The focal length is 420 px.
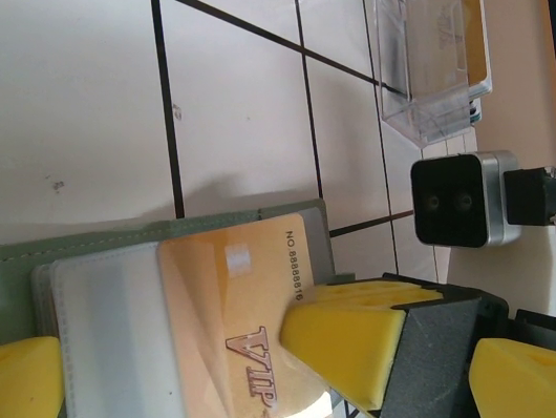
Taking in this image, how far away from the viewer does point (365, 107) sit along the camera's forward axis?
28.6 cm

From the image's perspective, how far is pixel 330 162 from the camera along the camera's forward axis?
0.778ft

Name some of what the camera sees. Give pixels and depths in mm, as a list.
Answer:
- gold-brown credit card (233, 340): 136 mm

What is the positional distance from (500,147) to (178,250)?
675 millimetres

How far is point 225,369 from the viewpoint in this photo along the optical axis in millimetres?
134

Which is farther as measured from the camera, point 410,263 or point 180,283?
point 410,263

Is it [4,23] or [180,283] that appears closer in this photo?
[4,23]

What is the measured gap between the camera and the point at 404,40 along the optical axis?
331mm

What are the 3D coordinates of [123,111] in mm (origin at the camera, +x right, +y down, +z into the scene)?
(-48, -30, 127)

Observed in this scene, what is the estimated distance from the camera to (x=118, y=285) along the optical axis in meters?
0.113

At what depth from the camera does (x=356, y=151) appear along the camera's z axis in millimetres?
266

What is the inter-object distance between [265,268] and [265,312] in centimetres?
1.5

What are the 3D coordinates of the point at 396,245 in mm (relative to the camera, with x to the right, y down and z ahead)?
(86, 27, 308)

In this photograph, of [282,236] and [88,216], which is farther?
[282,236]

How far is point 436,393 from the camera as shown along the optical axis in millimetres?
143

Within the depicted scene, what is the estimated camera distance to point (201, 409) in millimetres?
128

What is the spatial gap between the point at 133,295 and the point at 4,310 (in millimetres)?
32

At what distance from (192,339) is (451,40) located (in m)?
0.276
